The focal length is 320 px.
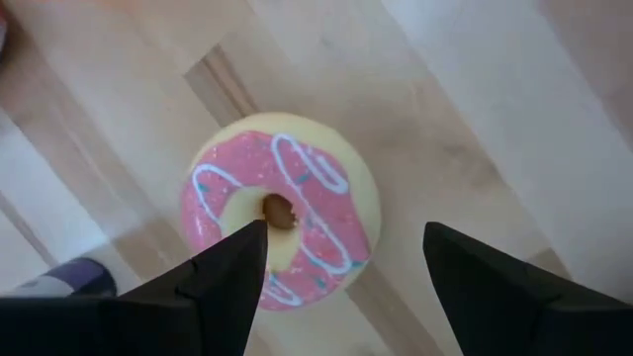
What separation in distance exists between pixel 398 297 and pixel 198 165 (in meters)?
0.105

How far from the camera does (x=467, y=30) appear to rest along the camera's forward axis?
122 mm

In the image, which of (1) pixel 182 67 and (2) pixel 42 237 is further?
(2) pixel 42 237

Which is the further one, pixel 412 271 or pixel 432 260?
pixel 412 271

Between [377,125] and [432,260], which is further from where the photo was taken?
[377,125]

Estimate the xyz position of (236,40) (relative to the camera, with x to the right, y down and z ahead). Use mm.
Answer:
(-34, -60, 136)

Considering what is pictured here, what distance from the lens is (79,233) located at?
0.551 feet

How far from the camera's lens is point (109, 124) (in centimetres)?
15.3

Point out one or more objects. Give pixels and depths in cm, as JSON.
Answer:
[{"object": "pink-iced doughnut", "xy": [279, 209], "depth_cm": 13.8}]

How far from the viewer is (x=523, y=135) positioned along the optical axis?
126 mm

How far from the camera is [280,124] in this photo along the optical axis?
4.68 inches

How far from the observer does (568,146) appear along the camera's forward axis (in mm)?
124

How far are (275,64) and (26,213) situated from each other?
6.23 inches

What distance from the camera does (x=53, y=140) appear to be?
0.523ft

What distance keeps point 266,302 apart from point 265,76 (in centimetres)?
9.5

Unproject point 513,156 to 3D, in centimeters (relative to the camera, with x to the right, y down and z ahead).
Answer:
(7.9, -0.9, 12.8)

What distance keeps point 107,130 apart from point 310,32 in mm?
108

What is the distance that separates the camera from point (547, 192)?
0.420ft
